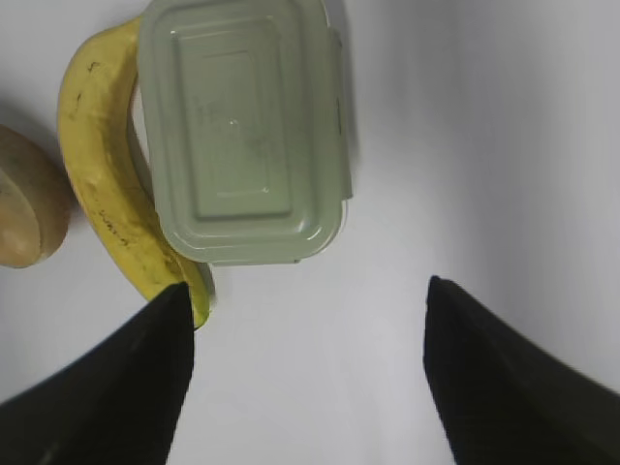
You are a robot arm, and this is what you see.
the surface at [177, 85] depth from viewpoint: 247 mm
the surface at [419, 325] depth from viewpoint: 297 mm
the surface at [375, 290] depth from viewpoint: 300 mm
